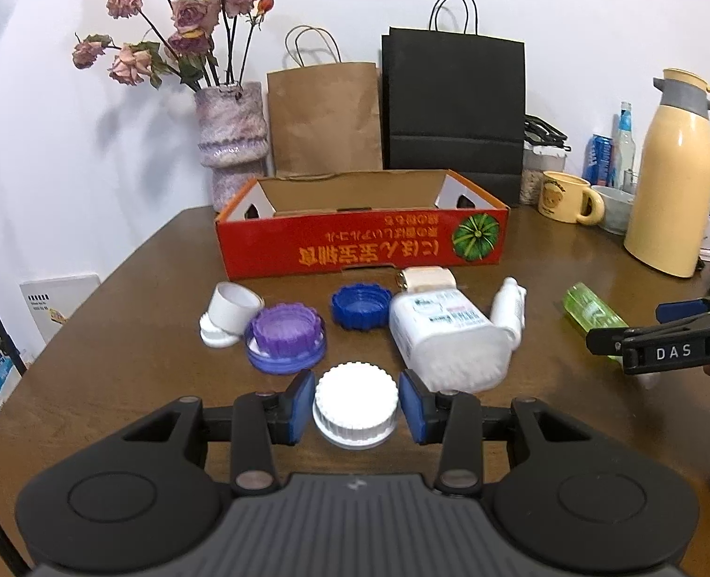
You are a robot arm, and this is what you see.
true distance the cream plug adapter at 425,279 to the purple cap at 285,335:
123 mm
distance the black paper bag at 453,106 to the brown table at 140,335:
571 mm
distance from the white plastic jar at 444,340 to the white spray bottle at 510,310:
88 mm
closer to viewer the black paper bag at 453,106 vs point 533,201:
the black paper bag at 453,106
